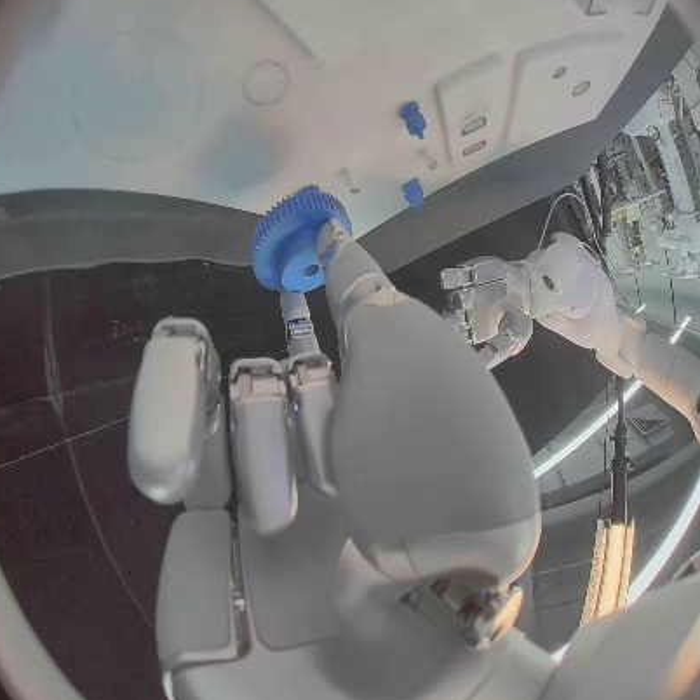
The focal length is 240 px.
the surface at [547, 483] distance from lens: 2.211 meters
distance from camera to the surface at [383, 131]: 0.147 meters
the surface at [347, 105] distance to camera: 0.115 meters
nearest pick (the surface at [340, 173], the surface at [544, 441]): the surface at [340, 173]
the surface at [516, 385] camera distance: 1.004 meters
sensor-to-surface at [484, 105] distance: 0.126 meters
